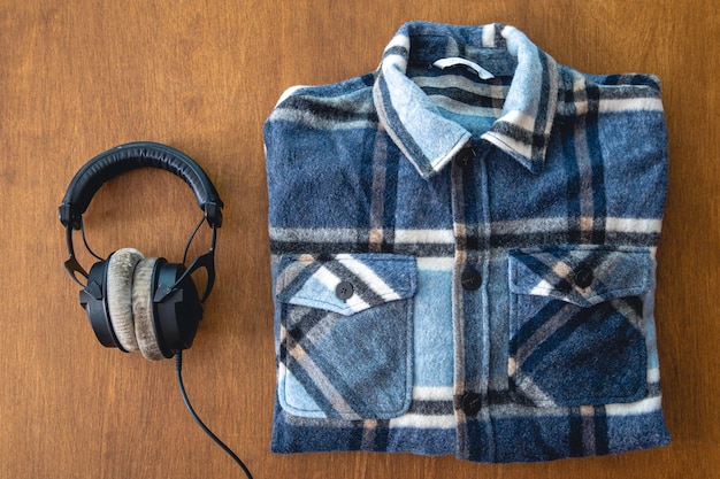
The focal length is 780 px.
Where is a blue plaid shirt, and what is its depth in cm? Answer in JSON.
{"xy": [468, 253], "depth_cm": 71.4}
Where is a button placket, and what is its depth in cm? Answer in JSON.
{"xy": [472, 284], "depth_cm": 71.1}
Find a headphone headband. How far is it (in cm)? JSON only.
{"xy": [132, 162], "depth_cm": 75.0}
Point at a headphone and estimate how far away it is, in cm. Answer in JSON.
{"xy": [130, 276], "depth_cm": 71.2}
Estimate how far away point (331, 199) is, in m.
0.718
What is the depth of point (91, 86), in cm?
80.3
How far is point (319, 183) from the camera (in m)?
0.718
